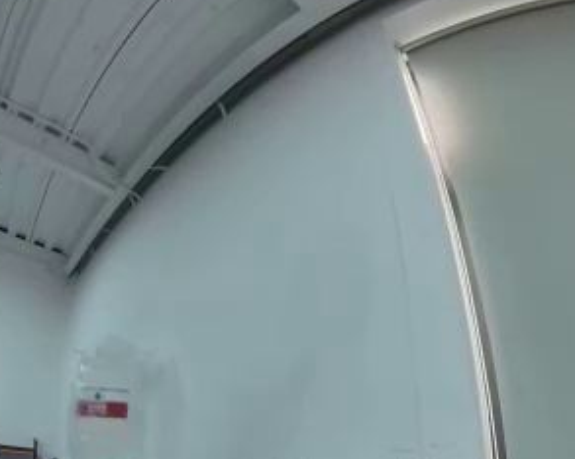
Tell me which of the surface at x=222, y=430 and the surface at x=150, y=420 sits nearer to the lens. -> The surface at x=222, y=430
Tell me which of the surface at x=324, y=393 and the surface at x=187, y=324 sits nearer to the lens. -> The surface at x=324, y=393
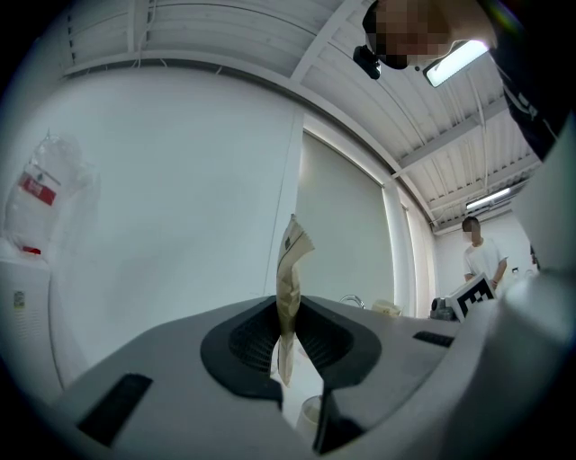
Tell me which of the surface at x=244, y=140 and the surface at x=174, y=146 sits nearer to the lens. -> The surface at x=174, y=146
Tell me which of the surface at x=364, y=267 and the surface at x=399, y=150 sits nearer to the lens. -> The surface at x=364, y=267
